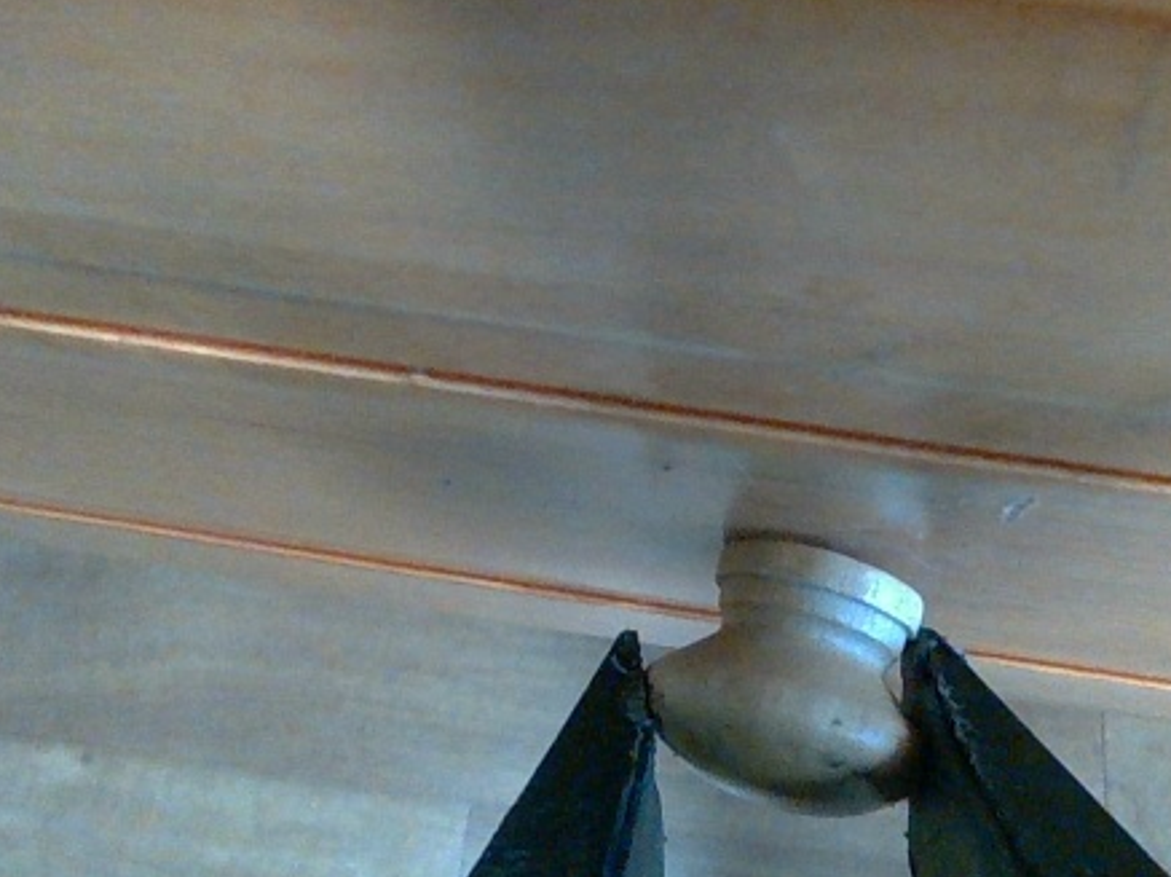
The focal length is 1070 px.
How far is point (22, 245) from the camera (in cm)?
6.2
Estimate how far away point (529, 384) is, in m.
0.069
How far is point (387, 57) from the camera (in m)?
0.042
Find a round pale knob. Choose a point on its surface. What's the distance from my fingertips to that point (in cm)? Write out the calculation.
Where the fingertips would meet: at (749, 663), depth: about 10.0 cm
Round pale knob: at (805, 693), depth: about 8.4 cm
Ahead = object depth - fingertip depth = 8.4 - 10.0 = -1.6 cm
Right of the fingertips: about 0.3 cm
Down from the fingertips: about -0.1 cm
Total distance = sqrt(ahead^2 + right^2 + down^2) = sqrt((-1.6)^2 + 0.3^2 + (-0.1)^2) = 1.6 cm
